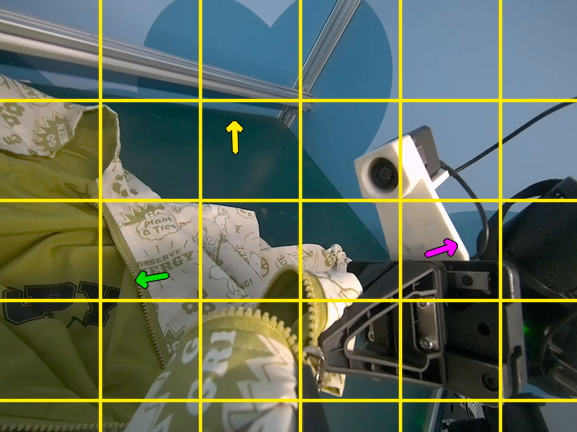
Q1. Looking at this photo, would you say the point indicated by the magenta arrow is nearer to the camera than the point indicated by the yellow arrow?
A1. yes

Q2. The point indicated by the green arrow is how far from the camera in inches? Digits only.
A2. 9.6

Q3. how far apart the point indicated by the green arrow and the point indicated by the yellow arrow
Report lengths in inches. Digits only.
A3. 16.3

